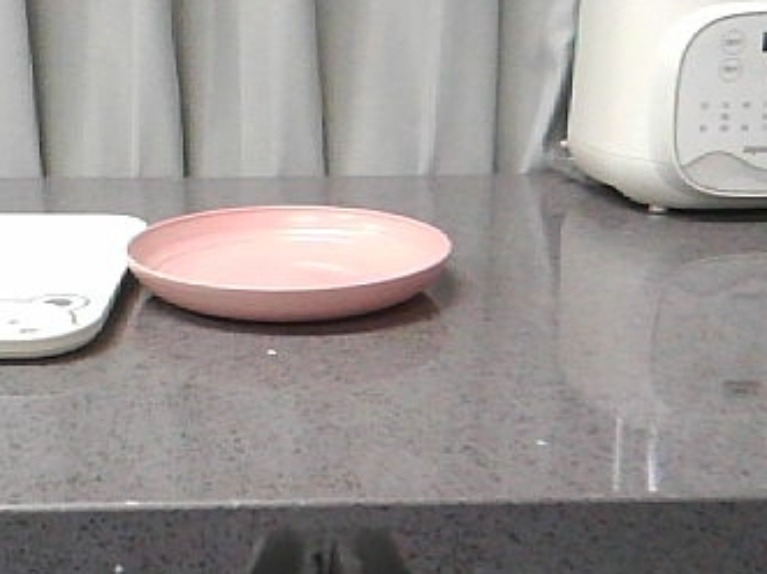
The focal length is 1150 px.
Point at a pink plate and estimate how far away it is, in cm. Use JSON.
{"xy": [290, 258], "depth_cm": 74.3}
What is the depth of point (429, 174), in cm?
105.6
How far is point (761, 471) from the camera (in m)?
0.466
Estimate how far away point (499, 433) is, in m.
0.500
